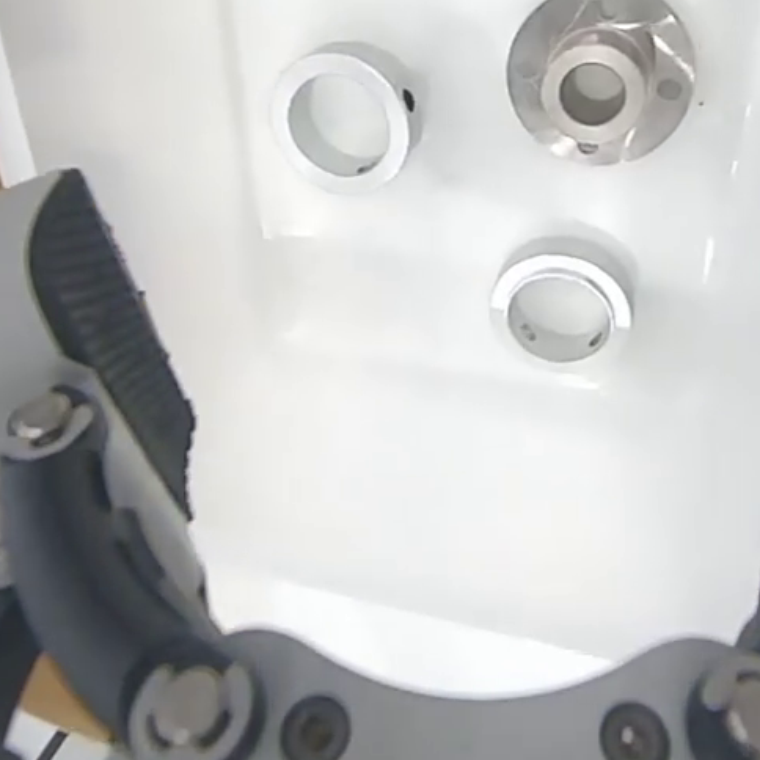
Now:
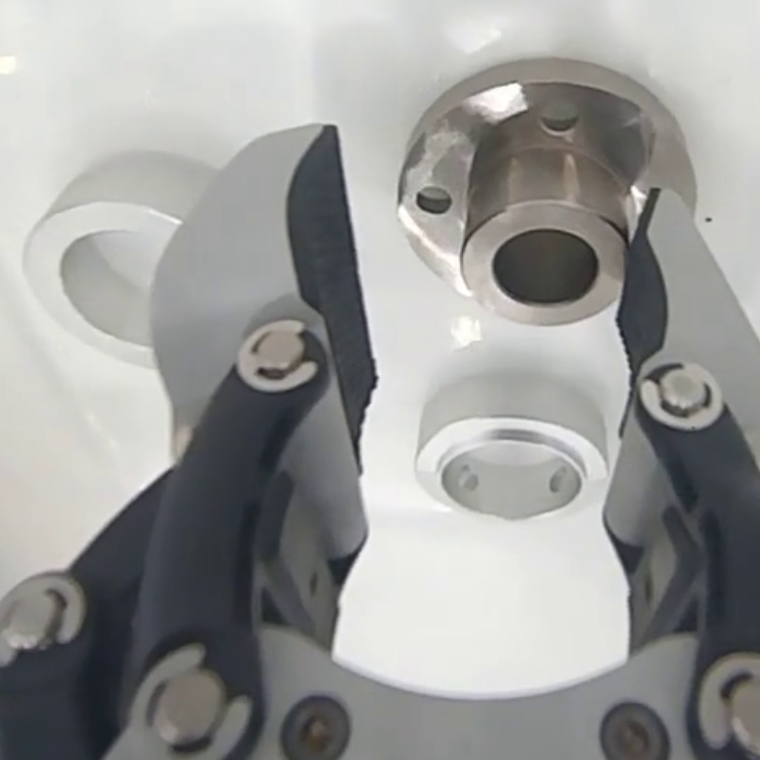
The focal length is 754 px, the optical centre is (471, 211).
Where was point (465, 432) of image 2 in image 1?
[527, 269]
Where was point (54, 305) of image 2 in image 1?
[278, 136]
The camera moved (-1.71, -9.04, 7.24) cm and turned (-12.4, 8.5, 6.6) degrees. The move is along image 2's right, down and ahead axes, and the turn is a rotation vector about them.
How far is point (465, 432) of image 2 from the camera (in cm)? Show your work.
In image 1: (527, 269)
Lens distortion: small
Without the rotation = (527, 269) rotated by (12.4, -8.5, -6.6) degrees = (412, 105)
Disparity in y = 105 - 432 = -327 px
Pixels from centre = 105 - 211 = -106 px
Depth = (focal length * move down - pixels from centre * move ahead) / disparity = (754 * (-9.04) - (-106) * 7.24) / (-327) = (-6816.16 - (-767.44)) / (-327) = -6048.72 / (-327) = 18.5 cm
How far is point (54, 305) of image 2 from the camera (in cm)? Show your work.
In image 1: (278, 136)
Lens distortion: too large to triangulate
Depth ≈ 15.6 cm
